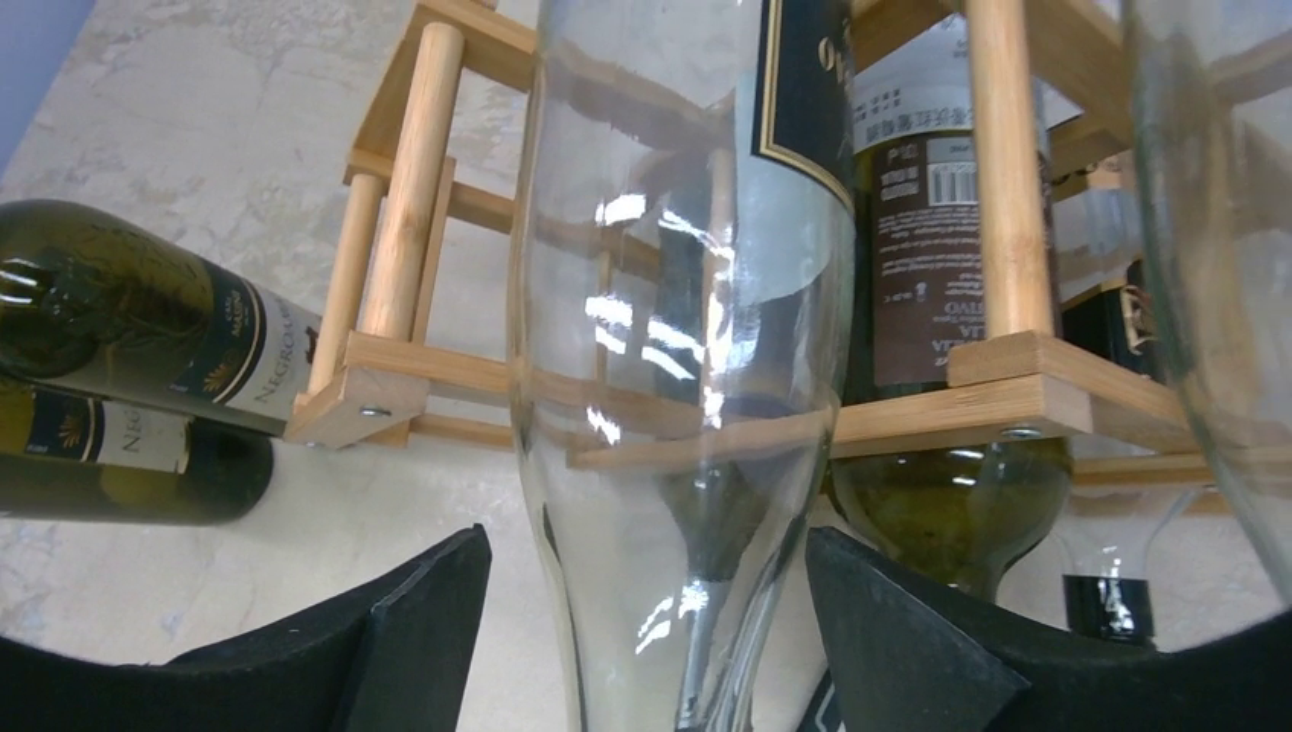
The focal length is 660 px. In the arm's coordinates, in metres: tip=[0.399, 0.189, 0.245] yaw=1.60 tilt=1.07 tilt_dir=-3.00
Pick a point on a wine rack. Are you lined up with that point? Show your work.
Wine rack: pixel (1033, 389)
Spot straight below the gripper: (647, 537)
Offset right in the image: about 0.080 m
Offset up in the image: about 0.025 m
Image right, in the arm's axes = (cos(yaw), sin(yaw)) = (cos(1.60), sin(1.60)) = (-0.029, 1.000)
Image up, in the arm's axes = (-sin(yaw), cos(yaw)) = (-1.000, -0.029)
Move = offset right * image right + offset up * image up = 0.080 * (-0.029, 1.000) + 0.025 * (-1.000, -0.029) = (-0.027, 0.079) m
Target = tip + move = (0.399, 0.189) + (-0.027, 0.079) = (0.372, 0.268) m
Distance to move = sqrt((-0.027)^2 + 0.079^2) = 0.083 m
Lined up (within 0.02 m)? 0.083 >= 0.02, so no
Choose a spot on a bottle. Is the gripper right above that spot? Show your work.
Bottle: pixel (136, 327)
Spot straight below the gripper: (647, 537)
Offset right in the image: about -0.215 m
Offset up in the image: about 0.089 m
Image right, in the arm's axes = (cos(yaw), sin(yaw)) = (cos(1.60), sin(1.60)) = (-0.029, 1.000)
Image up, in the arm's axes = (-sin(yaw), cos(yaw)) = (-1.000, -0.029)
Move = offset right * image right + offset up * image up = -0.215 * (-0.029, 1.000) + 0.089 * (-1.000, -0.029) = (-0.083, -0.218) m
Target = tip + move = (0.399, 0.189) + (-0.083, -0.218) = (0.316, -0.029) m
Distance to move = sqrt((-0.083)^2 + (-0.218)^2) = 0.233 m
Lined up (within 0.02 m)? 0.233 >= 0.02, so no
